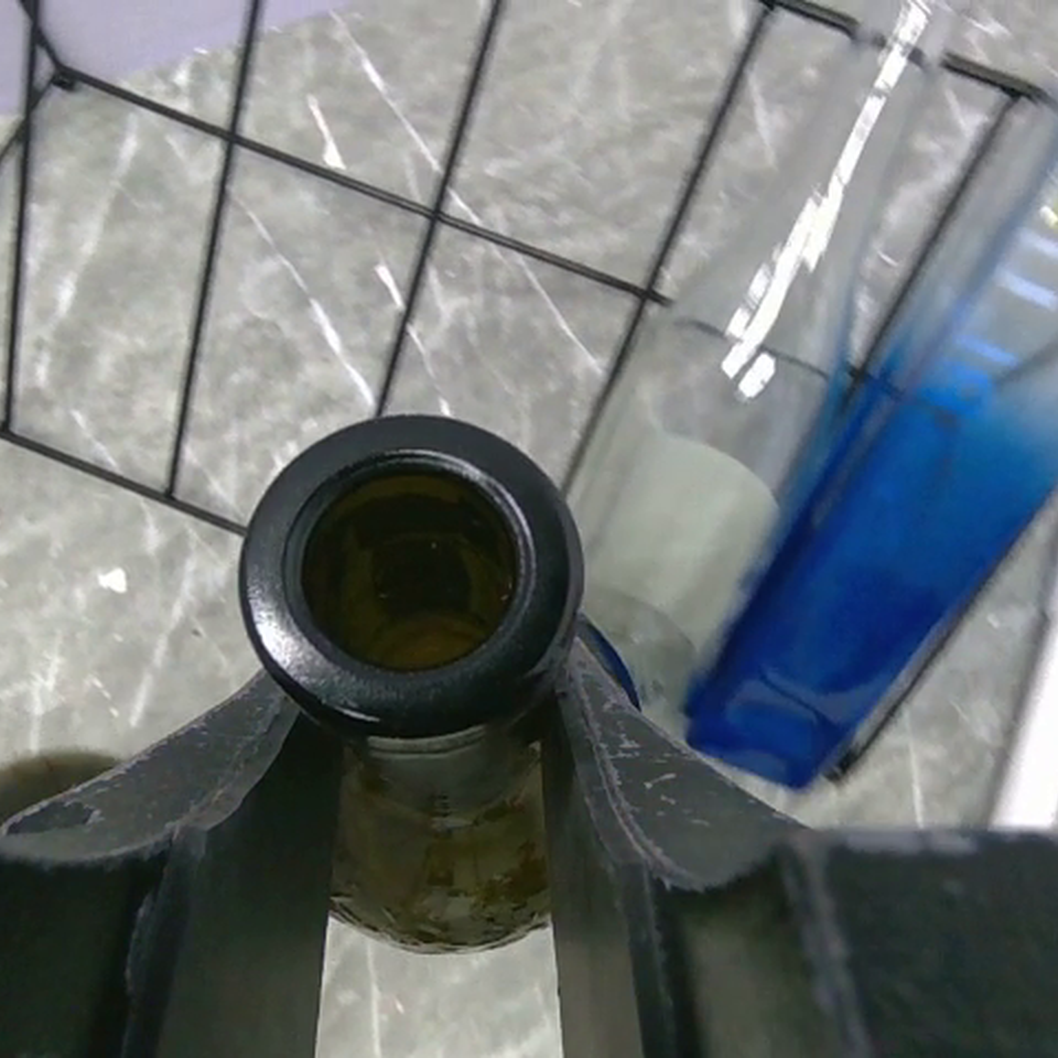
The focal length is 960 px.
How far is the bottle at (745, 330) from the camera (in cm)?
33.6
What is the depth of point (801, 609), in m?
0.364
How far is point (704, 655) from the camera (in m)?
0.401
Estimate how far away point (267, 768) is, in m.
0.090
